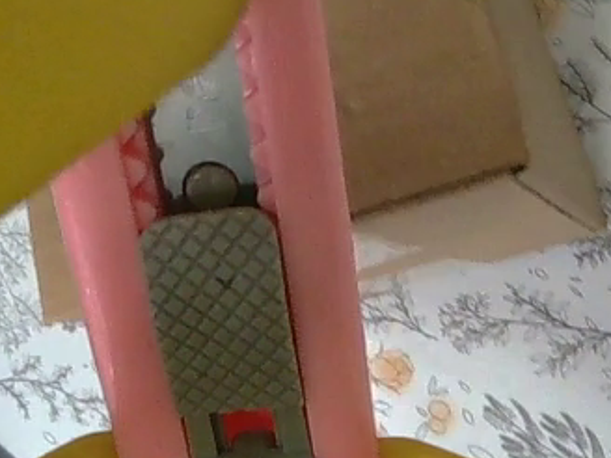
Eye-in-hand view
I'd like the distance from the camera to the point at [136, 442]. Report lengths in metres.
0.073
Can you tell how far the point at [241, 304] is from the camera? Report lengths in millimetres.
68
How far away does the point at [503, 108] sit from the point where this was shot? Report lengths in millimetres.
142
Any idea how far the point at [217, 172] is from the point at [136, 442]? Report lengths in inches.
1.1
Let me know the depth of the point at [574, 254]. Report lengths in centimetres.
29.1
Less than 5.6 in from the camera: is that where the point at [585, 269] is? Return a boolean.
False
